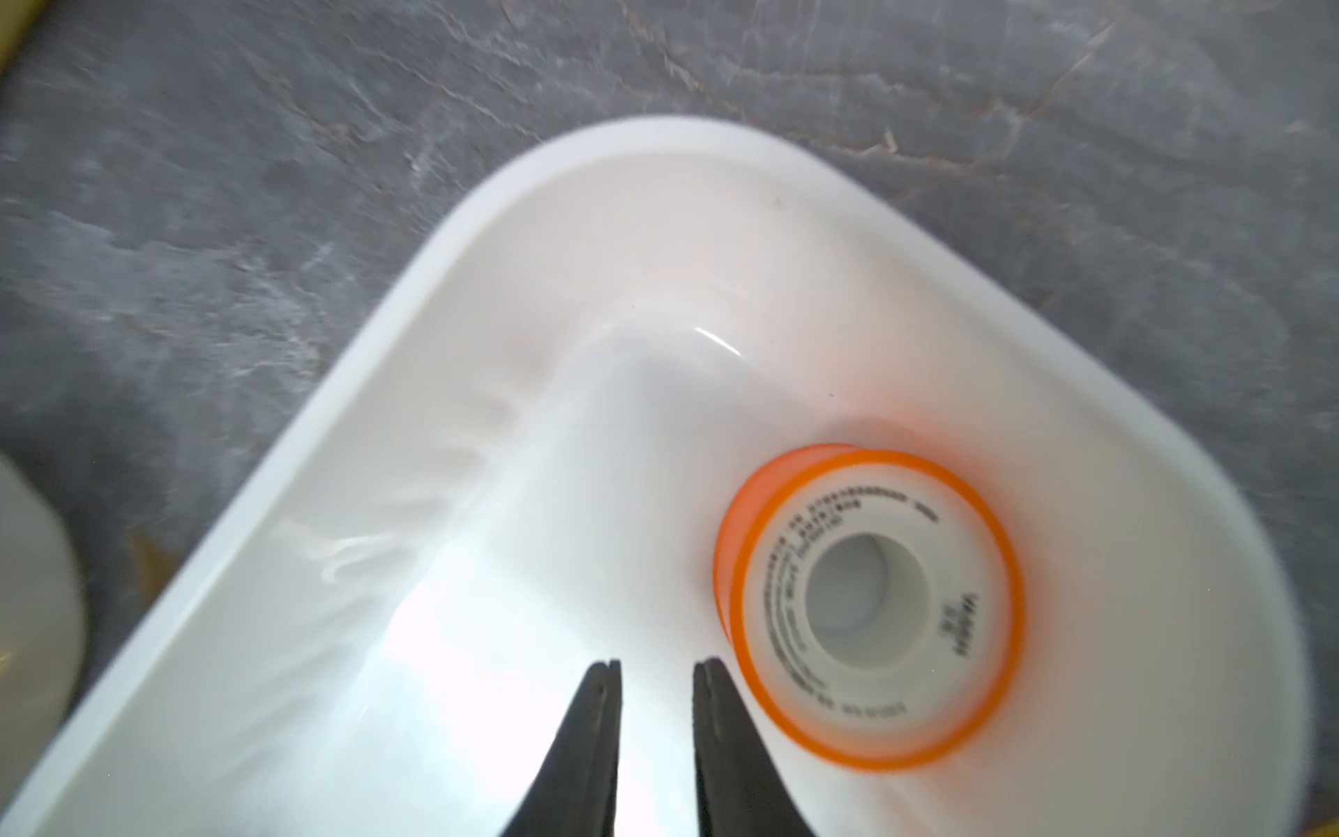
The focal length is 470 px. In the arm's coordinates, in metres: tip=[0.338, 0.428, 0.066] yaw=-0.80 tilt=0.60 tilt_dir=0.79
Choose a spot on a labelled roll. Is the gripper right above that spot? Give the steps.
Labelled roll: at (872, 608)
Spot straight below the gripper: (660, 629)
Error right in the image ≈ 0.058 m
Error up in the image ≈ 0.007 m
Image right, in the arm's axes = (cos(yaw), sin(yaw)) = (cos(-0.80), sin(-0.80)) = (0.697, -0.717)
Image up, in the arm's axes = (-sin(yaw), cos(yaw)) = (0.717, 0.697)
Move = error right × image right + error up × image up = 0.058 × (0.697, -0.717) + 0.007 × (0.717, 0.697) = (0.045, -0.037) m
New position = tip + move = (0.338, 0.428) + (0.045, -0.037) = (0.383, 0.391) m
Length of the move = √(0.045² + (-0.037)²) = 0.058 m
Lined up (within 0.02 m)? 0.058 ≥ 0.02, so no
